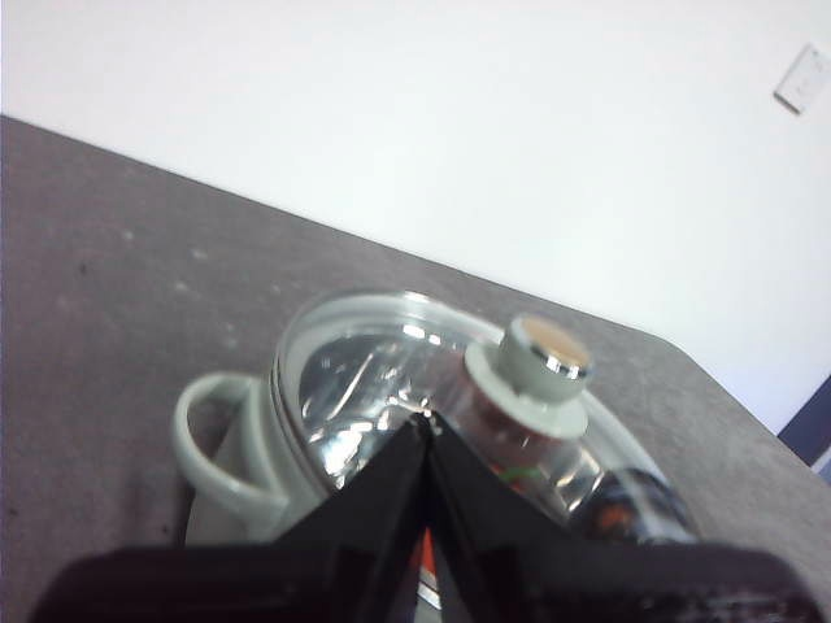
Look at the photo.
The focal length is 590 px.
> For the next grasp on the lid at 378,378, shift left or shift right?
left
> What distance along the pointing axis separates the jaws from the lid at 378,378 (inches)? Number only.
8.5
> The knob at 544,361 — how far ahead of the fingertips along the approach axis (inches)? Number only.
5.0
> Give the horizontal offset in the image from the fingertips to the knob at 544,361. Report lengths in inches. Number only. Positive means left.
-2.1
